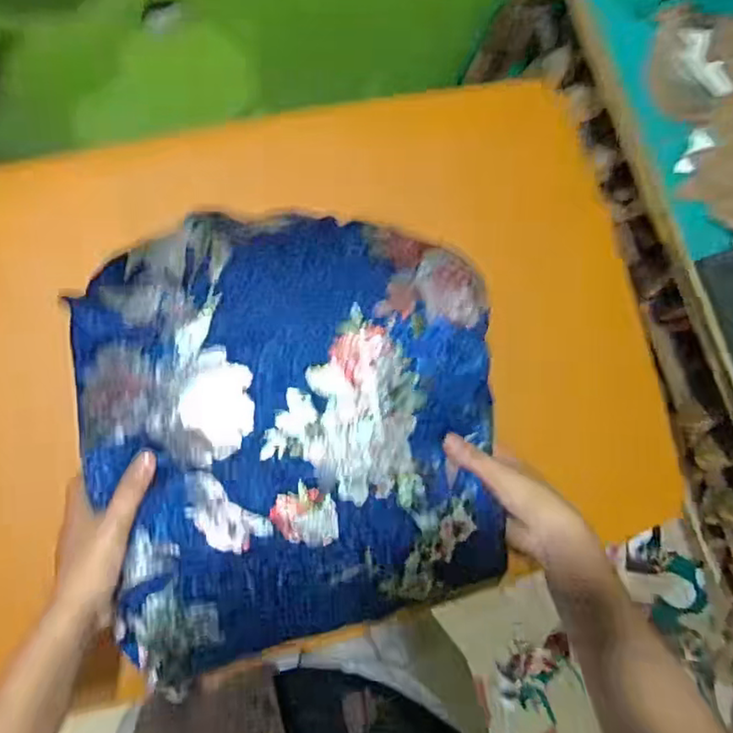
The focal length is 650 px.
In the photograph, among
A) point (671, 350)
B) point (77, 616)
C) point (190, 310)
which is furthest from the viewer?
point (671, 350)

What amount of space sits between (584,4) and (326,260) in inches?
23.33

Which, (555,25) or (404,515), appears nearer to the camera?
(404,515)

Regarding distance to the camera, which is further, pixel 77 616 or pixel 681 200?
pixel 681 200

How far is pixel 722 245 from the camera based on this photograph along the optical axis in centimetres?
78.4

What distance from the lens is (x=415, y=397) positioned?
0.484 m

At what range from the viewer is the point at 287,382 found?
0.454 meters

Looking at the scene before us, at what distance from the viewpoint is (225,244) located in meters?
0.482

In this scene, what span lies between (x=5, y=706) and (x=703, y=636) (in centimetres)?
131.2

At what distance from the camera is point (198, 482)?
1.453ft

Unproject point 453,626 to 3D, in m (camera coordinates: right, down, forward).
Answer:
(0.171, 0.516, 1.280)

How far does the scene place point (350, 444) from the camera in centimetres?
46.1

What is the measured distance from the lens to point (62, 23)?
2.940 feet

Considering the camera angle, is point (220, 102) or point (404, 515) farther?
point (220, 102)

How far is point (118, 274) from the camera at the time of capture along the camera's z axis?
0.499 metres

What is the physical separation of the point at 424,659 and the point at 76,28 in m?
0.936

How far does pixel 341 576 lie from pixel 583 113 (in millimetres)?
841

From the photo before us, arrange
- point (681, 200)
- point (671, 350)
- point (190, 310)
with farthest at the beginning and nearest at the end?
point (671, 350) > point (681, 200) > point (190, 310)

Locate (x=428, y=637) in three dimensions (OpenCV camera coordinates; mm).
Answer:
(63, 276, 656)

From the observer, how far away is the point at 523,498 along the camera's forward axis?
0.495 metres

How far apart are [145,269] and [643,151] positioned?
0.632 metres

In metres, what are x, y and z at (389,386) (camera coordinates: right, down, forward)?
(0.017, 0.015, 0.475)
